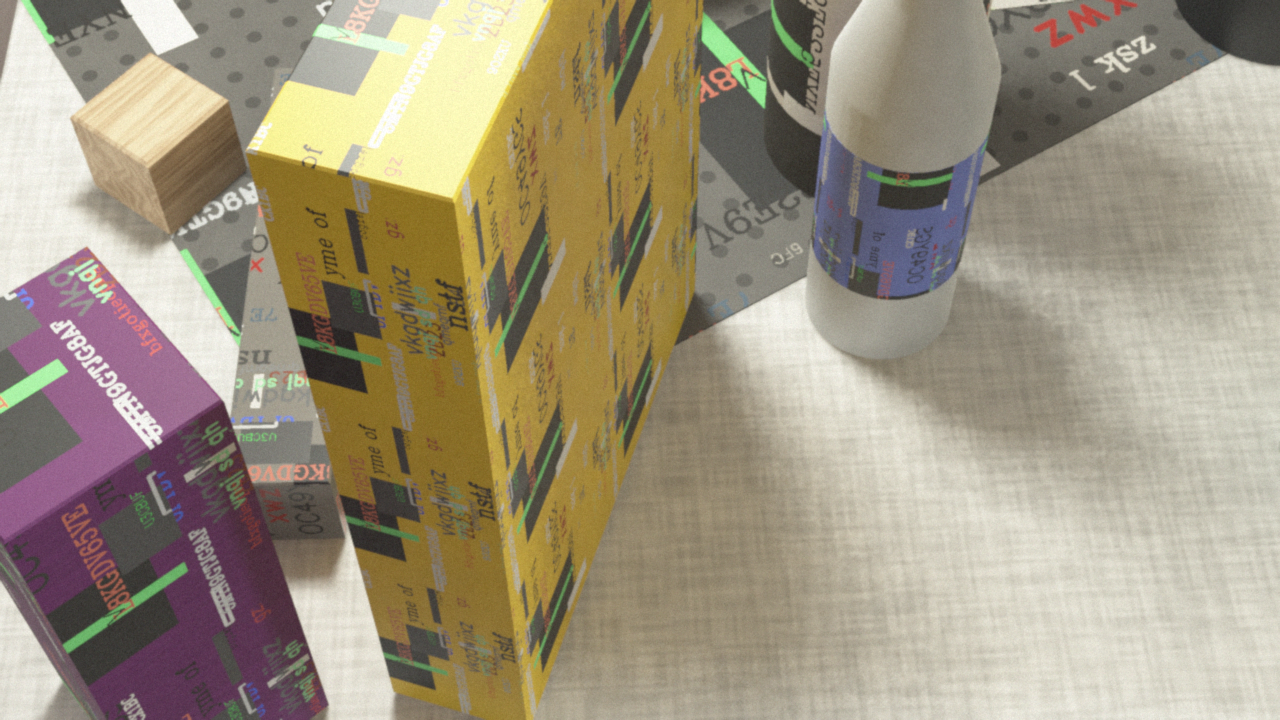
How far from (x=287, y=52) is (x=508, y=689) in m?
0.354

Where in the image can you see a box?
(136,516)

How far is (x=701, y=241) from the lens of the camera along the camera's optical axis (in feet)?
2.568

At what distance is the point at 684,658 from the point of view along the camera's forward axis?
673 mm

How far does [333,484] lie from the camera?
675 mm

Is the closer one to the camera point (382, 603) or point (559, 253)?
point (559, 253)

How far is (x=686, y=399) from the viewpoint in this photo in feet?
2.422

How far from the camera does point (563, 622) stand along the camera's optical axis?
0.668m

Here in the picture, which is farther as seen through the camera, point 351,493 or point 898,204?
point 898,204

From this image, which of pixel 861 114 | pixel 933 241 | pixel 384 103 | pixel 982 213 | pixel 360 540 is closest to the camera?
pixel 384 103

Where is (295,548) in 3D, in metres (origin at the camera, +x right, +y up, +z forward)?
(-0.131, -0.071, 0.701)

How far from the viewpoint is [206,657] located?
0.583 metres

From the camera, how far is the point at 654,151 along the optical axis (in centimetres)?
61.6

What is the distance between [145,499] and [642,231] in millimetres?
202

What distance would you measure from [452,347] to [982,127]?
262mm

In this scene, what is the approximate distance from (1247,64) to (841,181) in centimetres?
27.1

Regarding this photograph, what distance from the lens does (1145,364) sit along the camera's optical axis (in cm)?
74.6

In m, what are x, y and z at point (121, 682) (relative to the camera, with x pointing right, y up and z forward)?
(-0.157, -0.097, 0.558)
